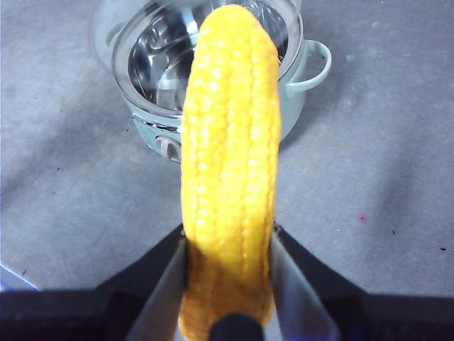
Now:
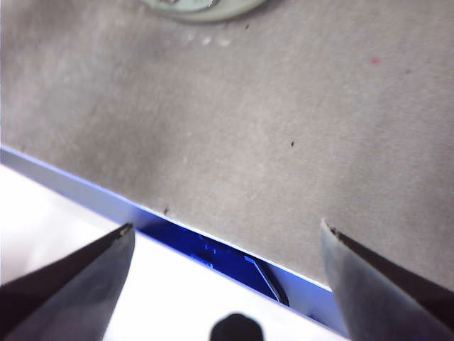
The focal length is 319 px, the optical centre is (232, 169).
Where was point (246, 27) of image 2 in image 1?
hidden
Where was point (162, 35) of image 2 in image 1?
[169, 173]
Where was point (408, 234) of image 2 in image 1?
out of view
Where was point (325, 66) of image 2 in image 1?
[315, 218]
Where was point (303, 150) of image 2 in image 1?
hidden
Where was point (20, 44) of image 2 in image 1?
[40, 169]
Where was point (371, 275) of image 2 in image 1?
on the gripper
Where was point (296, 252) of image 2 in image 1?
out of view
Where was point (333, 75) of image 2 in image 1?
[322, 228]
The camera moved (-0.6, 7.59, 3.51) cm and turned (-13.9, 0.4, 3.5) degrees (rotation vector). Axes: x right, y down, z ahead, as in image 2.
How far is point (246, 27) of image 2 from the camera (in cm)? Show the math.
Same point in image 1: hidden, so can't triangulate
Depth: about 40.4 cm
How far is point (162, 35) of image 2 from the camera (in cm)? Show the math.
Same point in image 1: (169, 173)
Lens distortion: small
Without the rotation = (169, 173) rotated by (13.9, -0.4, -3.5) degrees = (163, 98)
Disparity in y = 98 - 35 = 63 px
Pixels from centre = 98 - 169 = -71 px
Depth = (focal length * move down - pixels from centre * move ahead) / disparity = (319 * 7.59 - (-71) * 3.51) / 63 = (2421.21 - (-249.21)) / 63 = 2670.42 / 63 = 42.4 cm
